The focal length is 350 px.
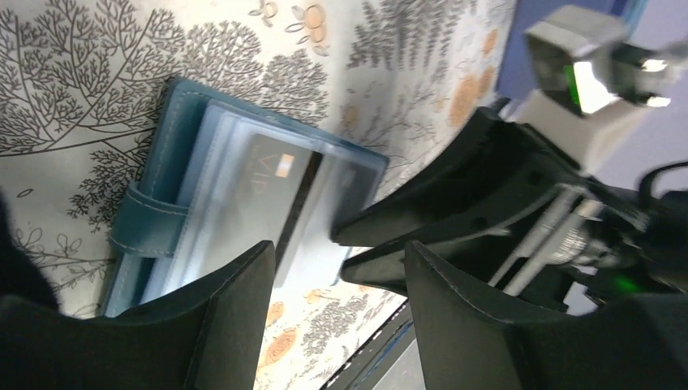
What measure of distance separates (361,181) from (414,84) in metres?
0.080

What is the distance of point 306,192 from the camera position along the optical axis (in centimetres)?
18.6

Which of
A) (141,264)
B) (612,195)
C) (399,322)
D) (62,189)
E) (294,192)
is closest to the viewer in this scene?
(62,189)

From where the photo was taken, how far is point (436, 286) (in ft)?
0.324

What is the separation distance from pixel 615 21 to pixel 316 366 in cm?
31.4

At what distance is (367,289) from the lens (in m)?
0.326

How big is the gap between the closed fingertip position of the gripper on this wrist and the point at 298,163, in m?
0.047

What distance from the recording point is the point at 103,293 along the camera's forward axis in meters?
0.136

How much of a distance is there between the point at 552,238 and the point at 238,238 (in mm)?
155

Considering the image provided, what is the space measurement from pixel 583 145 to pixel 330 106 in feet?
0.420

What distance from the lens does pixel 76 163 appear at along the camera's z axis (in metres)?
0.111

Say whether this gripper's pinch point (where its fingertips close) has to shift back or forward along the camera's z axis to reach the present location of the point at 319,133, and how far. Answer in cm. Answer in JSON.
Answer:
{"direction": "forward", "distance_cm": 3.6}

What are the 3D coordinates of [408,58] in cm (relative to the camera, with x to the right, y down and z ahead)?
(4.0, -9.0, 22.3)

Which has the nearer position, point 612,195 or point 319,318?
point 612,195

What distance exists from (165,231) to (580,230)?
0.209 m

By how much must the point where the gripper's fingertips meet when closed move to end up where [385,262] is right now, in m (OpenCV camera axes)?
(0.024, 0.016, 0.042)

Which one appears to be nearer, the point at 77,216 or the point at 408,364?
the point at 77,216

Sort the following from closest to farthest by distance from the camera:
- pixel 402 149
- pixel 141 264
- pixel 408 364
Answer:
pixel 141 264
pixel 402 149
pixel 408 364

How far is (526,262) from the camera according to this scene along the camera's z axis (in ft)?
0.610

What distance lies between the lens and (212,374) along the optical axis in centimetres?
7.9

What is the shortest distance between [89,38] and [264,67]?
63 millimetres

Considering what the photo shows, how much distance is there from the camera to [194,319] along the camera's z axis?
6.9 centimetres

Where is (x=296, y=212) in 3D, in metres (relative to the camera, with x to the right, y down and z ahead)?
(-0.026, 0.007, 0.186)

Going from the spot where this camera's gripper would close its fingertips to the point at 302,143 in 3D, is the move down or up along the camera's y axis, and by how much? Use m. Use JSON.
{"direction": "up", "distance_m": 0.045}

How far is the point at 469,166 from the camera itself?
0.207 meters

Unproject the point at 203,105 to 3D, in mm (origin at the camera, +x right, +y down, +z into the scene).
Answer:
(-53, -34, 128)
